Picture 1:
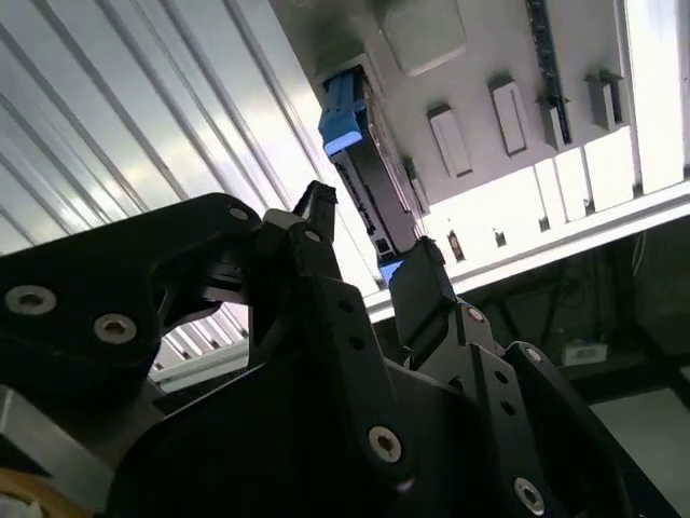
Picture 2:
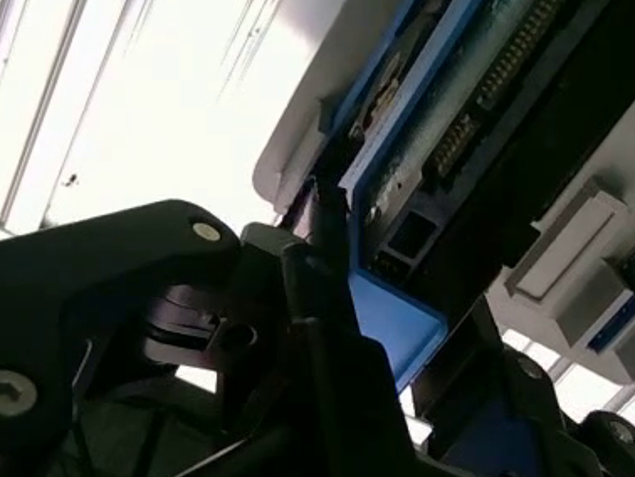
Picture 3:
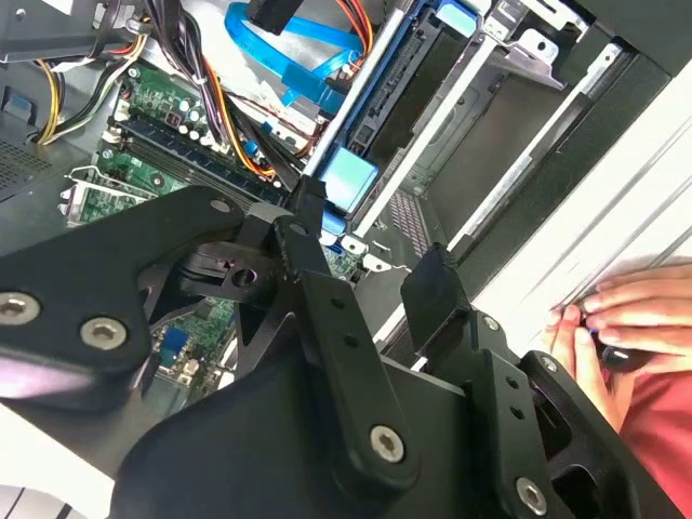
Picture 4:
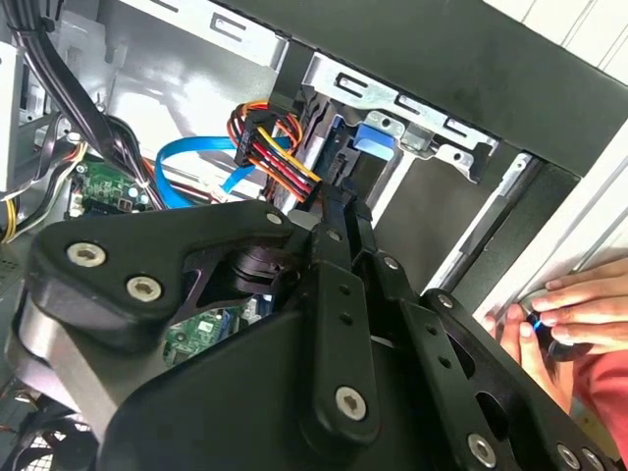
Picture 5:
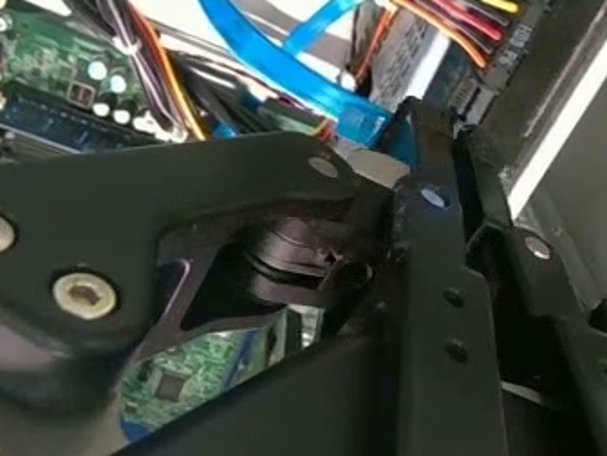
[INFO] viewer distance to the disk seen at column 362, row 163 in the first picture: 191 mm
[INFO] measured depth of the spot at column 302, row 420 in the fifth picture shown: 75 mm
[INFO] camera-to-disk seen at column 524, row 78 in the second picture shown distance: 112 mm
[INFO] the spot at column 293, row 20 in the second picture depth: 254 mm
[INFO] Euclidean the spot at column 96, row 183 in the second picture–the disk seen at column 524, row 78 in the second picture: 215 mm
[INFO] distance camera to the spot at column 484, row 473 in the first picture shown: 69 mm
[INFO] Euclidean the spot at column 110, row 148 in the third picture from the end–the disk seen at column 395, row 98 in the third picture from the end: 266 mm
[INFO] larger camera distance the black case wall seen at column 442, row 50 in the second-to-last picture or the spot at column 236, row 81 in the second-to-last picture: the spot at column 236, row 81 in the second-to-last picture
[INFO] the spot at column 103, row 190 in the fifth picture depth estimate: 86 mm
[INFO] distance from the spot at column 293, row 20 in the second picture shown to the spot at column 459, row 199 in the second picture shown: 156 mm
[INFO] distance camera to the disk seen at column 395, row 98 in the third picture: 193 mm
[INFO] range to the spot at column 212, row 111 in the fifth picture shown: 281 mm
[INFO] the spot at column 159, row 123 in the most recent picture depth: 296 mm
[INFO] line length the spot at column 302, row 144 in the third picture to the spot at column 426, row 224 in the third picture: 105 mm
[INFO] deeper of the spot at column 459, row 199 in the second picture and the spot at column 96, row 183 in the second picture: the spot at column 96, row 183 in the second picture
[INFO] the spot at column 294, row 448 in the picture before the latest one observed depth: 59 mm
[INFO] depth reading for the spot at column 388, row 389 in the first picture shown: 73 mm
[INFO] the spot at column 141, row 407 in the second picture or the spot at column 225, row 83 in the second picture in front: the spot at column 225, row 83 in the second picture
